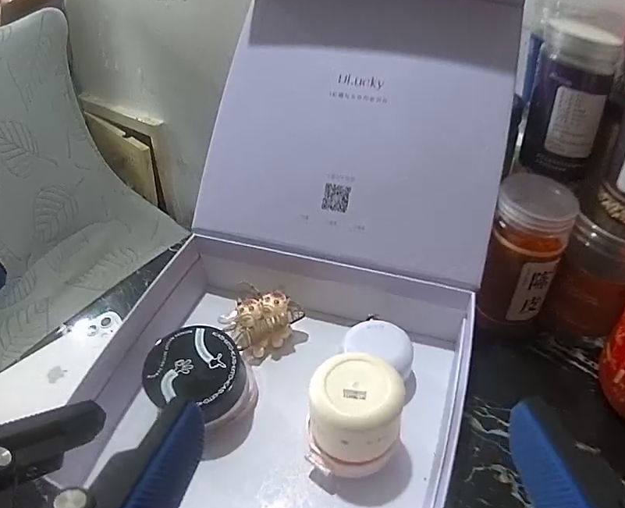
### Compute the depth of the point at (118, 259) in camera coordinates. I need it in centimetres.
87.0

### Where along the depth axis is the point at (445, 437), counting from the camera? I need it in centimetres.
25.6

### Estimate the camera's range to the point at (427, 325). I need it in centimetres.
34.7

